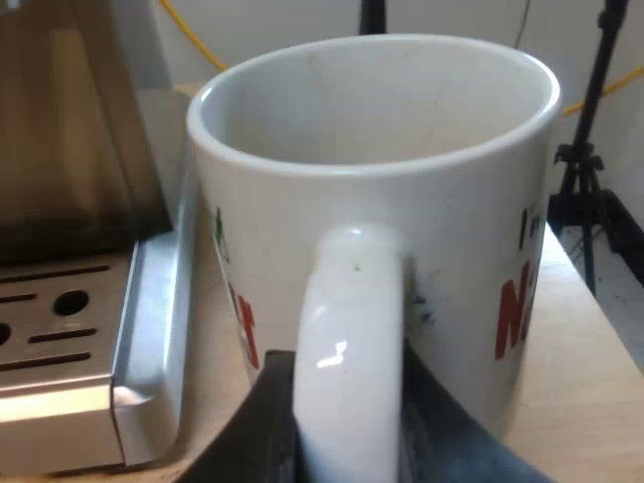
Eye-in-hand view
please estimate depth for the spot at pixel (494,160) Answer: About 0.118m from the camera.
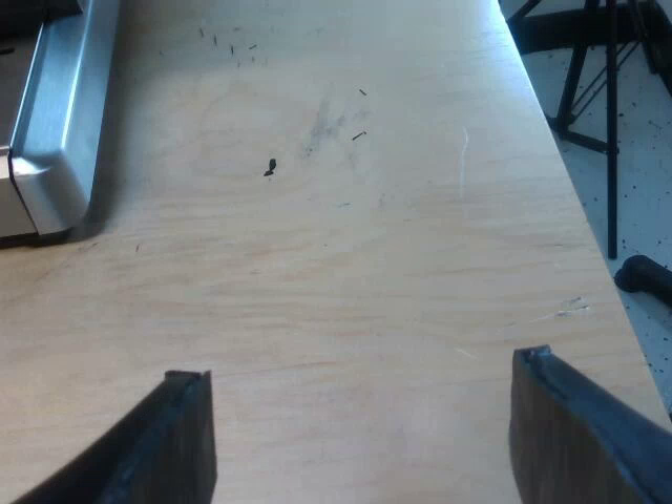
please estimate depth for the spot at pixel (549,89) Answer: About 1.312m from the camera.
